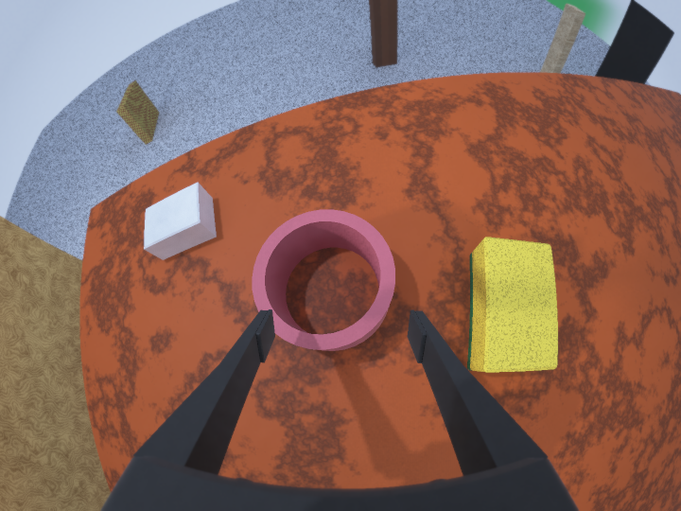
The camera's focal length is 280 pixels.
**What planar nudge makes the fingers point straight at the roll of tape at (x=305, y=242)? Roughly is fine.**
Move 0.03 m left and 0.02 m up to align with the roll of tape.

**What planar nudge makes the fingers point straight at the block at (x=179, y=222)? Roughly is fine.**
Move 0.15 m left and 0.04 m up to align with the block at (x=179, y=222).

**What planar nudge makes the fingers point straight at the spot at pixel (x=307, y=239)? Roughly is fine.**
Move 0.03 m left and 0.03 m up to align with the spot at pixel (x=307, y=239).

